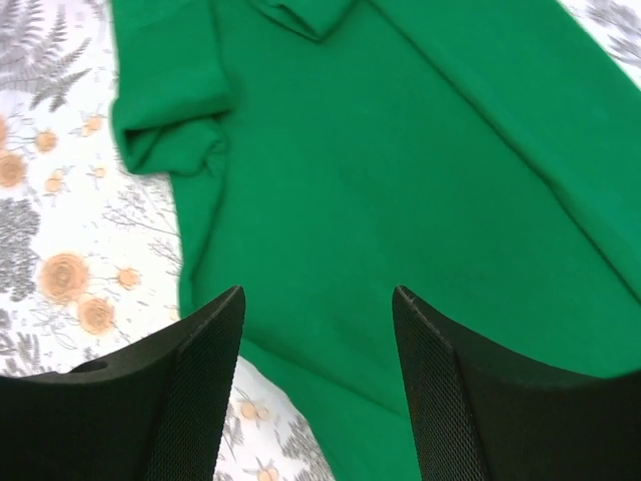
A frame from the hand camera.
The lateral shift required before the jaws line up with the green t-shirt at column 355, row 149 is 3 centimeters to the right.
The distance from the camera to the green t-shirt is 29 centimeters.
